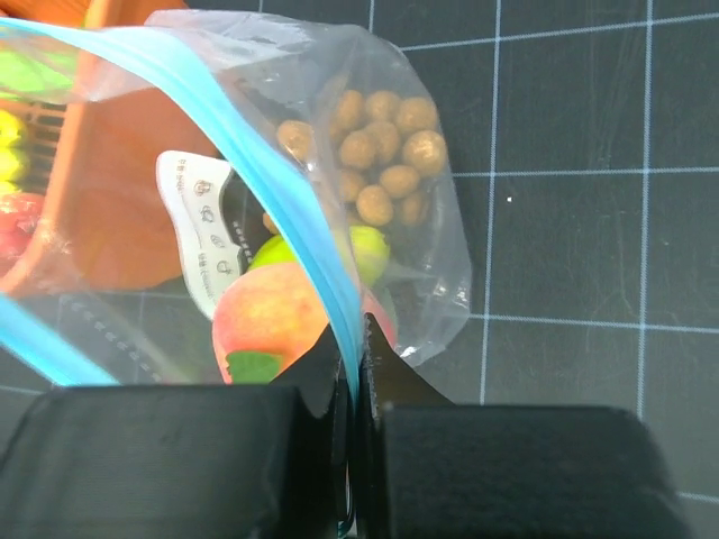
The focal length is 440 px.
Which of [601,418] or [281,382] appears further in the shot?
[281,382]

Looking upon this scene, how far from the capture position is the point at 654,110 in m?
0.306

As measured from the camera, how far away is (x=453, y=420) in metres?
0.033

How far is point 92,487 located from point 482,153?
344 mm

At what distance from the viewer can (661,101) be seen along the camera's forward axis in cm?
30.5

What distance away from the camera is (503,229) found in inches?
12.96

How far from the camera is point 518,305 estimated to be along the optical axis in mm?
322

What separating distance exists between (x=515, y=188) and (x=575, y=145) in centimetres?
5.2

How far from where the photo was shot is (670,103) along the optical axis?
30.3 centimetres

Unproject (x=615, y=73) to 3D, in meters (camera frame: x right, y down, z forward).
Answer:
(0.184, -0.141, 0.315)

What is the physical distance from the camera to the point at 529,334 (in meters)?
0.319

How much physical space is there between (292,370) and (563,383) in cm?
27.6

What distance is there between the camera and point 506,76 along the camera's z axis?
0.336 metres

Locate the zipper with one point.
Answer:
[260,168]

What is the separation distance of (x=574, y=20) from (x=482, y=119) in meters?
0.097

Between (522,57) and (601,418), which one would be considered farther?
(522,57)

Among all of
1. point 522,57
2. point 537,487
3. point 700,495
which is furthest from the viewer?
point 522,57

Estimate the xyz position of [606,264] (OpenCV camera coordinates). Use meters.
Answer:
(0.172, -0.003, 0.307)
